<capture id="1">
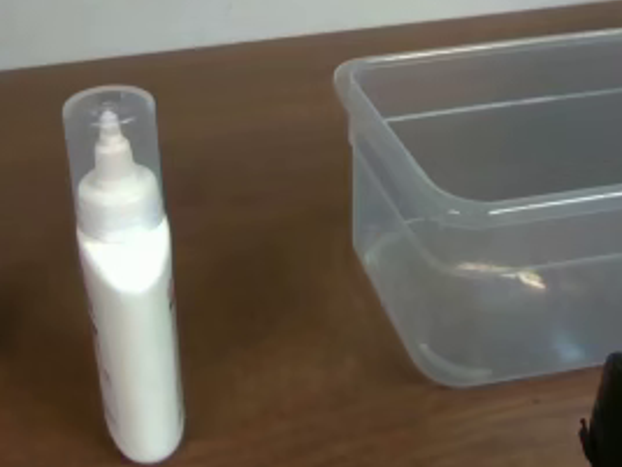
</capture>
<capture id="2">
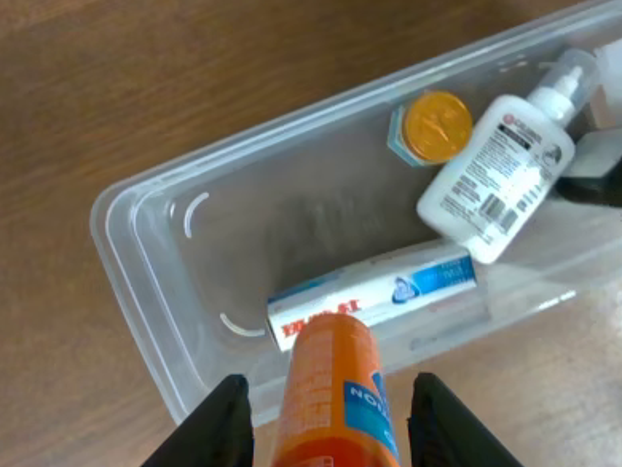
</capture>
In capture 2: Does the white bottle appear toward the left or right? Right
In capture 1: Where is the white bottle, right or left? Left
